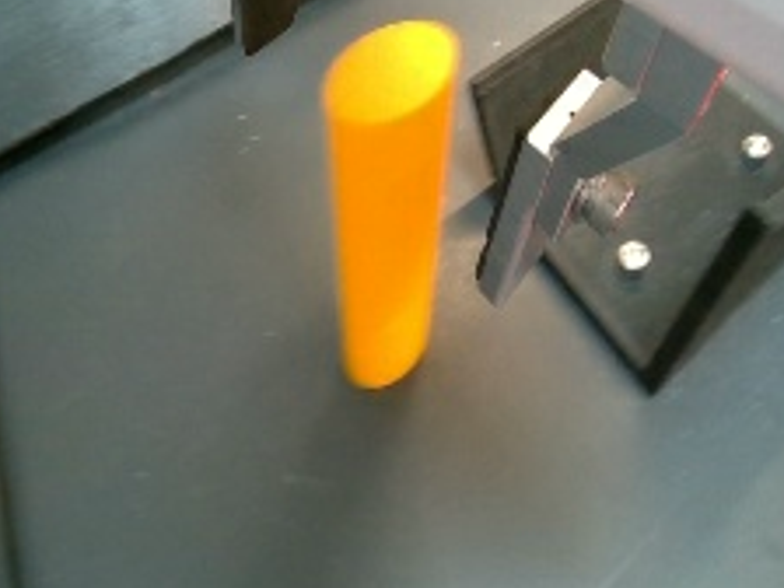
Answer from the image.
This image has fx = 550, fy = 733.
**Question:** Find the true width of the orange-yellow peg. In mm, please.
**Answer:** around 29 millimetres

